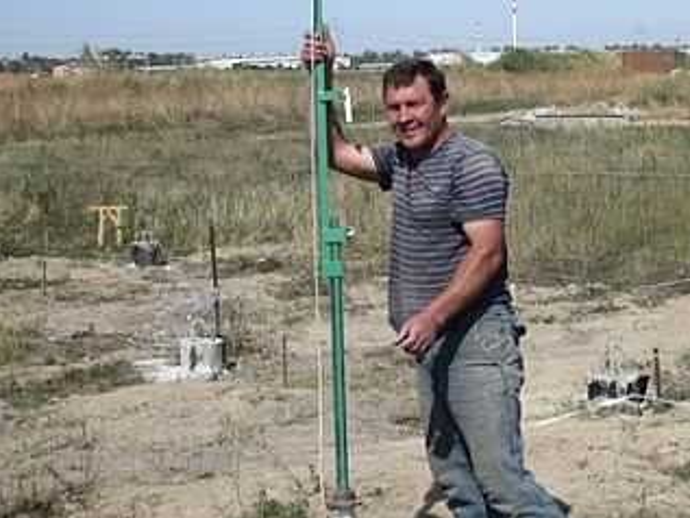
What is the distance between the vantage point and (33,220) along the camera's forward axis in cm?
1640

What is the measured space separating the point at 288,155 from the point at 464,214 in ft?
70.7

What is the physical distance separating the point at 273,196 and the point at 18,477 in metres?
10.7

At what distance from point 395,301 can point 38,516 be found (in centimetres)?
243

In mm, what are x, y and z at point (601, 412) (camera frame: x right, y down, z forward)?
(1329, 796, 7276)

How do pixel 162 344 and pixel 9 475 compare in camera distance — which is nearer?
pixel 9 475

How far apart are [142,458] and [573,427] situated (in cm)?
213

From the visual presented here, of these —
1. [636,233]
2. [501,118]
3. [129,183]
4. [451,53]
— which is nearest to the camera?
[636,233]

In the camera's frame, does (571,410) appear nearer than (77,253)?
Yes

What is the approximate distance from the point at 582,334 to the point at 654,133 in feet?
50.3

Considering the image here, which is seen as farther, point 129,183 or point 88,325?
point 129,183

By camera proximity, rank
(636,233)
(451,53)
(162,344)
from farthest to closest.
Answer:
(451,53) → (636,233) → (162,344)

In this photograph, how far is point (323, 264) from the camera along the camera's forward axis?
4411mm

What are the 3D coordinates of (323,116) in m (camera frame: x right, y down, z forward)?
(-0.07, -0.44, 4.36)

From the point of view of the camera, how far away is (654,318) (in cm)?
1045

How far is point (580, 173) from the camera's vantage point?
666 inches

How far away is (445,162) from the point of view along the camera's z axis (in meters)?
3.99

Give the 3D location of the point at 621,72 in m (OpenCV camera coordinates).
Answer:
(11.07, -7.47, 56.06)

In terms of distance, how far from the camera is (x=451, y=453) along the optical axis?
4.19 m

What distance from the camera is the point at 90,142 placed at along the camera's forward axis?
3014 cm

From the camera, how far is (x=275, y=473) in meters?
6.36

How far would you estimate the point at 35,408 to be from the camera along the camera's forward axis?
27.6ft

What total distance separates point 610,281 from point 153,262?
14.7 ft
